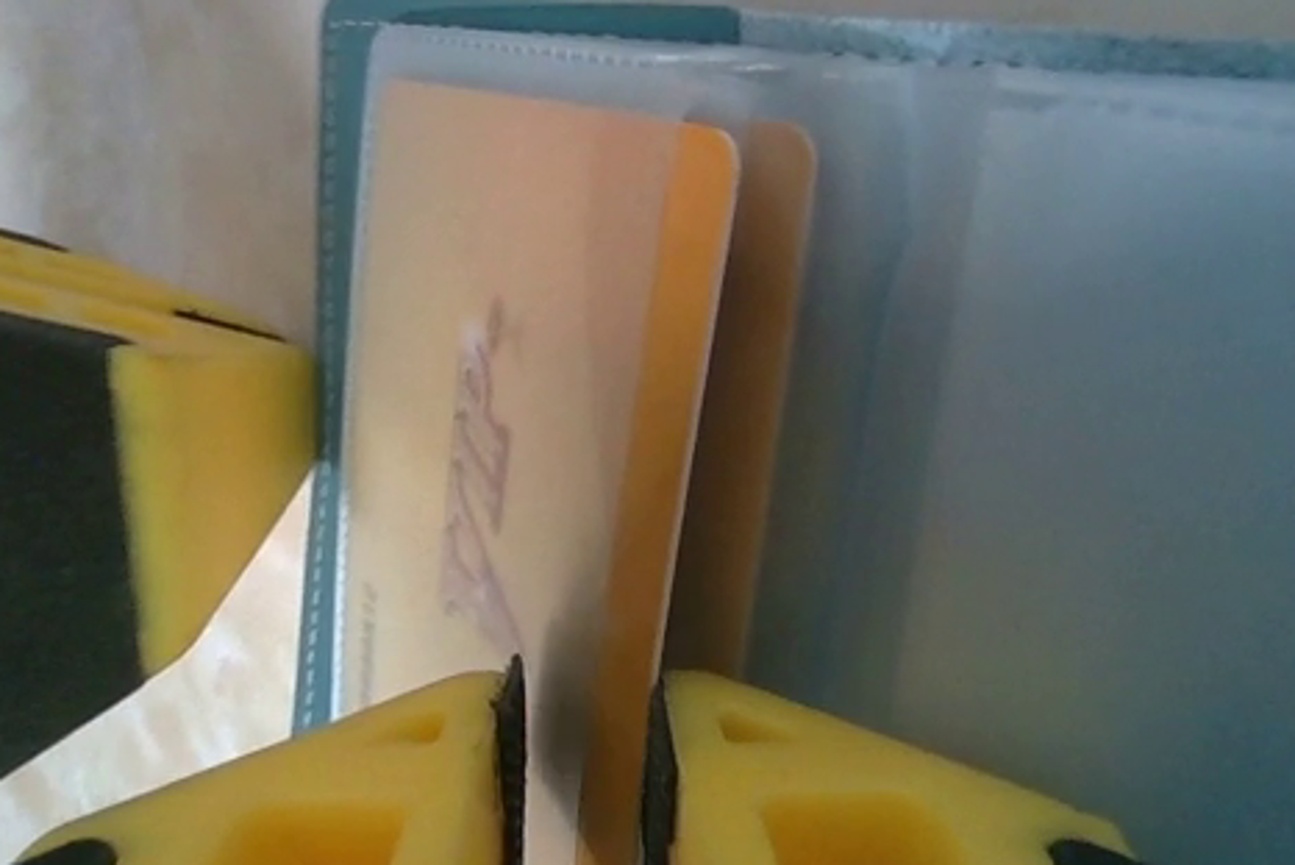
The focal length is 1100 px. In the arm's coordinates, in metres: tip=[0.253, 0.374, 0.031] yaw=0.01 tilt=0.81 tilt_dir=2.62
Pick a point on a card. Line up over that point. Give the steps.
Card: pixel (540, 246)
Where the gripper would land: (606, 713)
Error right in the picture: about -0.011 m
Error up in the picture: about 0.041 m
Picture right, in the arm's axes = (cos(yaw), sin(yaw)) = (cos(0.01), sin(0.01)) = (1.000, 0.010)
Picture up, in the arm's axes = (-sin(yaw), cos(yaw)) = (-0.010, 1.000)
Move = error right * picture right + error up * picture up = -0.011 * (1.000, 0.010) + 0.041 * (-0.010, 1.000) = (-0.011, 0.041) m
New position = tip + move = (0.253, 0.374) + (-0.011, 0.041) = (0.242, 0.415) m
Distance to move = sqrt((-0.011)^2 + 0.041^2) = 0.042 m
Lined up already (within 0.02 m)? 0.042 >= 0.02, so no
